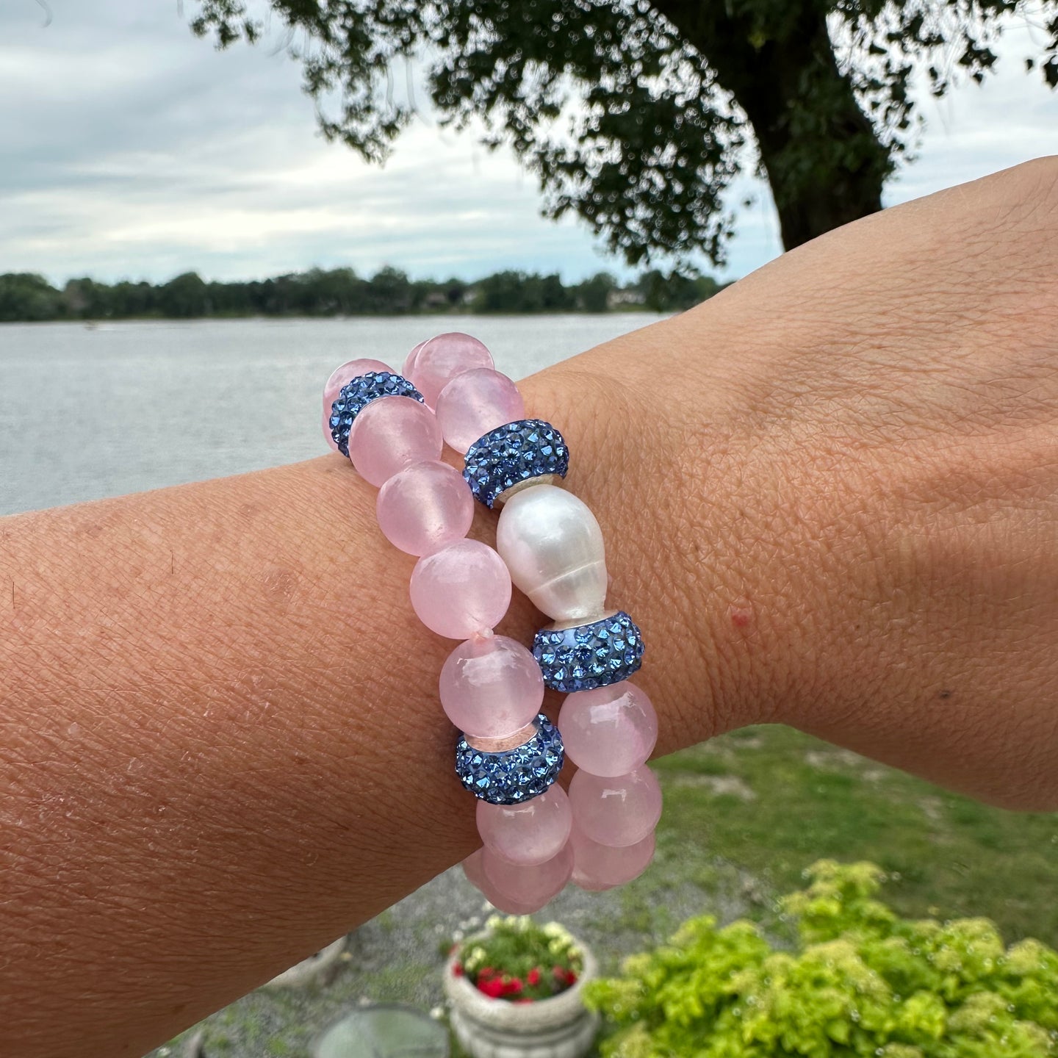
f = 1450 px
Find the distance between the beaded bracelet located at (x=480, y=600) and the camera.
approximately 0.153 metres
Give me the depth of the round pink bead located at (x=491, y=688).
approximately 0.151 metres
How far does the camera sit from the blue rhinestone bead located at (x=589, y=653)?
approximately 0.156 metres
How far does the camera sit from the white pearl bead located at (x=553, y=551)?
approximately 0.155 metres
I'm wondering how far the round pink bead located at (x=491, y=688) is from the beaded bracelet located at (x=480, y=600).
approximately 0.009 metres
